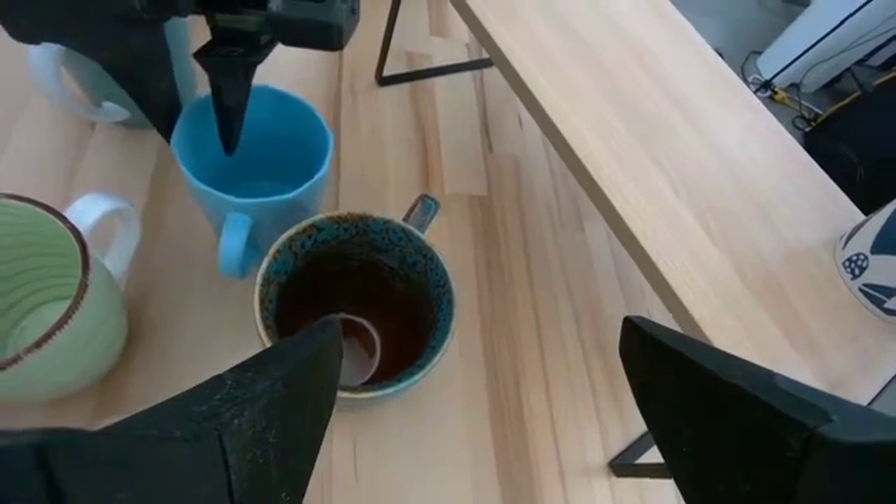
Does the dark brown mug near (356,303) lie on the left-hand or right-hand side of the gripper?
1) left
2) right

1

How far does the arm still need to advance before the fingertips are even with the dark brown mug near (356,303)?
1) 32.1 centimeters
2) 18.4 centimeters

2

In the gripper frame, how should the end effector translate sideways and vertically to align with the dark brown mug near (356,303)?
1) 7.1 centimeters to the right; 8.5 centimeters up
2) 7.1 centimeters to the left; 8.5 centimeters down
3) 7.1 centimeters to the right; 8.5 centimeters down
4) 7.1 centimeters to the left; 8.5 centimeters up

2

